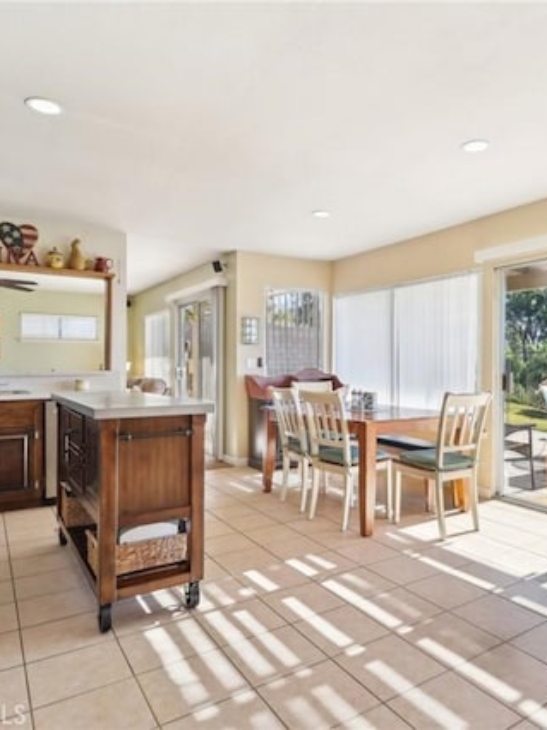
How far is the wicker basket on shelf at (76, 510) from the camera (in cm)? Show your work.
Edge pixels: (66, 491), (67, 527)
Physical size ≈ 22.2 cm
Size in the image = √((67 - 66)² + (527 - 491)²) = 36 px
Focal length ≈ 510 px
Distance from the camera = focal length × physical size / size in the image = 510 × 22.2 / 36 = 314.5 cm
